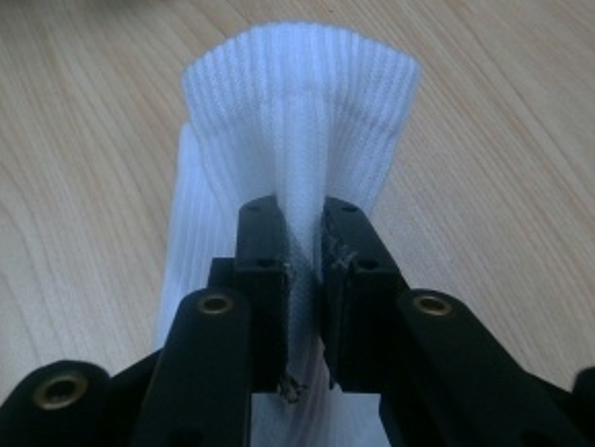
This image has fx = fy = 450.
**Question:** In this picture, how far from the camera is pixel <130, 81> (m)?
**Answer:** around 0.183 m

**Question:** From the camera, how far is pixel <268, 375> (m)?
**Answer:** around 0.080 m

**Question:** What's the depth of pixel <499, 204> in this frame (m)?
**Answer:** around 0.174 m

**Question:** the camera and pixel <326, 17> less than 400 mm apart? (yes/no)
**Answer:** yes

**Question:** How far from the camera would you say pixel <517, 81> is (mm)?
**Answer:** around 200 mm

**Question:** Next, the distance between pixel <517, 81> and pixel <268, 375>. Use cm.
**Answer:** around 17.8 cm

